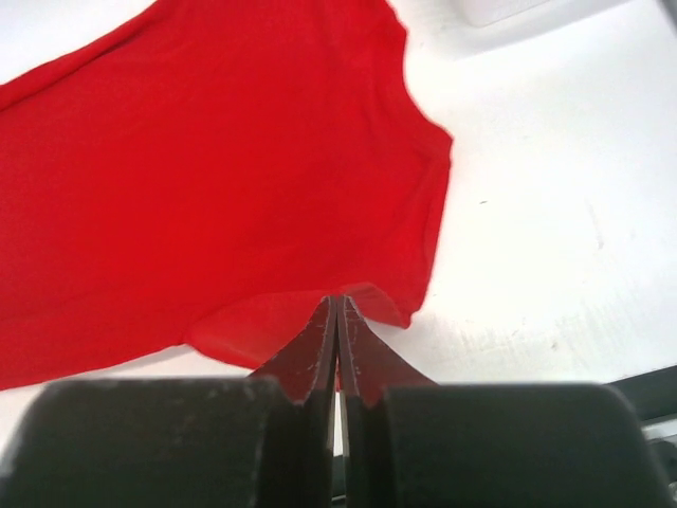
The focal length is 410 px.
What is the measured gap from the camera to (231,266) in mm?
419

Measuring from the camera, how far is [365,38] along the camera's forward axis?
437 mm

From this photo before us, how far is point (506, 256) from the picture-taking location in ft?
1.224

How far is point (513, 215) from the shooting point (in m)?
0.378

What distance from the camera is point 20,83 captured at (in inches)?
20.26

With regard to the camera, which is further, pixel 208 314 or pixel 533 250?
pixel 208 314

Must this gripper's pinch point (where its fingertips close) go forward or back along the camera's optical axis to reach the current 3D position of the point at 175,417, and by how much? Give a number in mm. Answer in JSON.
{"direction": "back", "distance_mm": 117}

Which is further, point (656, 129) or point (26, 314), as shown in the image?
point (26, 314)

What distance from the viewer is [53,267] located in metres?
0.462

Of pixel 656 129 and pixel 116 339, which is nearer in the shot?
pixel 656 129

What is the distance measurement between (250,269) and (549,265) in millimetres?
281

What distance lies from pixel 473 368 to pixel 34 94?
23.94 inches

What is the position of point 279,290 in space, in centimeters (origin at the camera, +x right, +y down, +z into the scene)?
(-5.9, 3.0, 40.3)

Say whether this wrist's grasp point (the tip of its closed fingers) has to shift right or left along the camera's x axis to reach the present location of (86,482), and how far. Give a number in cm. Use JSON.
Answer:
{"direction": "left", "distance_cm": 1.7}

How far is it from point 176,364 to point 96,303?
4.62 inches

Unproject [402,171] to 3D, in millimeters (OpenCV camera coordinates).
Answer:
(61, -85, 402)

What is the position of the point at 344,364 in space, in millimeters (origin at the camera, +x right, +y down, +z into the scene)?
(1, 23, 89)

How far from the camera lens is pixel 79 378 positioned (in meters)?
0.429

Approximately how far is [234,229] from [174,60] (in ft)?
0.753

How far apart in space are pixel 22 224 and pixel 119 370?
22.2cm

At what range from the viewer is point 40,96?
0.514 m

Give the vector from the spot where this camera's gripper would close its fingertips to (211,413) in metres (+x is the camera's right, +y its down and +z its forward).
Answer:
(-0.009, -0.005, -0.117)

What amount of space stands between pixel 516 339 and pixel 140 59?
52.1cm

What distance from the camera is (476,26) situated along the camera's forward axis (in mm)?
420

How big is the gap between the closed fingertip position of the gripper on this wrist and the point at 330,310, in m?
0.020
